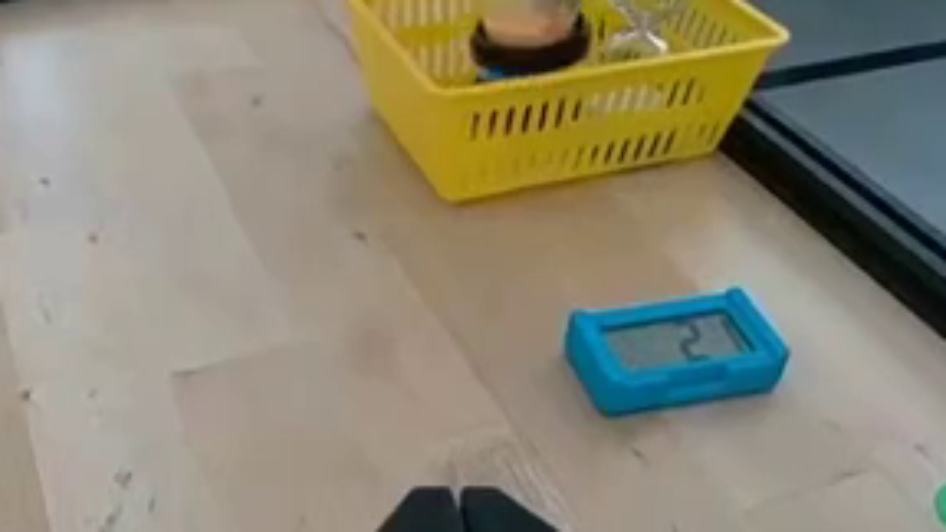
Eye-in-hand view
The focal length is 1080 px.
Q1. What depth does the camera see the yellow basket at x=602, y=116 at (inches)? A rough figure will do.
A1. Roughly 16 in from the viewpoint.

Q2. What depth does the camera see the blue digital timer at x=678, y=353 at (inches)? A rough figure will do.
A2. Roughly 13 in from the viewpoint.

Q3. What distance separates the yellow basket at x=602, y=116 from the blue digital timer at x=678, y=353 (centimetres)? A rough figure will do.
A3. ~11 cm

